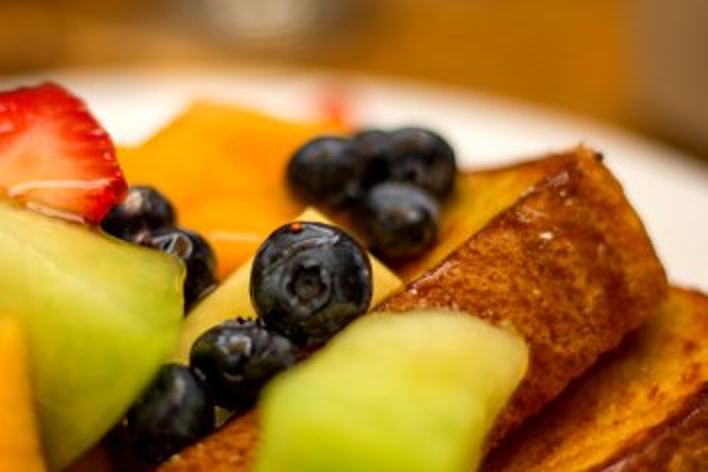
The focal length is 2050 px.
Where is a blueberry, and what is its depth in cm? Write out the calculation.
Pixel: (311, 283)
Endpoints: (277, 331), (345, 233)
Size in pixels = √((345 − 277)² + (331 − 233)²) = 119 px
Actual size ≈ 1.6 cm
Distance = focal length × actual size / size in pixels = 2050 × 1.6 / 119 = 27.6 cm
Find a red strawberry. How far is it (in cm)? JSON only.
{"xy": [25, 155], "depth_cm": 28.0}
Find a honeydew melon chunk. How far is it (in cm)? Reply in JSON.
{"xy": [57, 309], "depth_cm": 25.3}
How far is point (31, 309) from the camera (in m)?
0.25
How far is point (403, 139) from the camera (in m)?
0.31
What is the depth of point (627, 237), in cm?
29.1
